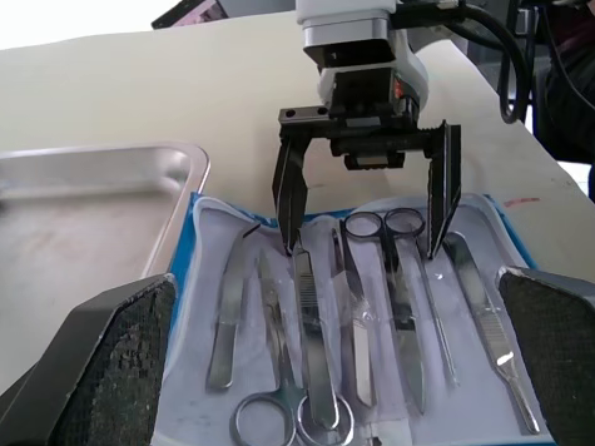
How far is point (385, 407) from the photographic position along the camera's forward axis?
18.5 cm

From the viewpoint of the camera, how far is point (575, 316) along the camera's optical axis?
0.245 feet

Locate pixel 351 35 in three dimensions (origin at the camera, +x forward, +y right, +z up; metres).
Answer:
(0.218, 0.024, 0.083)

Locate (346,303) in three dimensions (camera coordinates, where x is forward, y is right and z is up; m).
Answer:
(0.232, 0.023, -0.038)

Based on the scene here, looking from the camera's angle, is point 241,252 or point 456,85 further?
point 456,85

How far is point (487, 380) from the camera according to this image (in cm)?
18.9

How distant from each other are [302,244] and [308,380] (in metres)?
0.09

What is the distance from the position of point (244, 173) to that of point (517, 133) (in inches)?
7.70

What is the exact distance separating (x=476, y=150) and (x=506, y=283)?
10.05 inches

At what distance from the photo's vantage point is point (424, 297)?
22.9 centimetres

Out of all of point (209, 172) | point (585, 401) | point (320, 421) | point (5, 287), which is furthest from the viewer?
point (209, 172)

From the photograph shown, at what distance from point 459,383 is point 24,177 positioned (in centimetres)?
33.7

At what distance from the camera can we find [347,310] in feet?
0.75

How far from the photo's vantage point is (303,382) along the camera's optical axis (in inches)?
7.77

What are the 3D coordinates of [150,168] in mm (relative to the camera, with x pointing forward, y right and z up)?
(352, -105, 39)

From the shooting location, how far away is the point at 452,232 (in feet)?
0.86

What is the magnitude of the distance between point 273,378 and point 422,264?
0.10 metres

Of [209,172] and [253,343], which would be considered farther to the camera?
[209,172]

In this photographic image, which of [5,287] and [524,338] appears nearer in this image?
[524,338]

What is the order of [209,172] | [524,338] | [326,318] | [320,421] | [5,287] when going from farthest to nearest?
1. [209,172]
2. [5,287]
3. [326,318]
4. [320,421]
5. [524,338]

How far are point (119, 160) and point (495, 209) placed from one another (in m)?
0.25

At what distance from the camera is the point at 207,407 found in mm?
195

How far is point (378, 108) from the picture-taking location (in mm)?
265
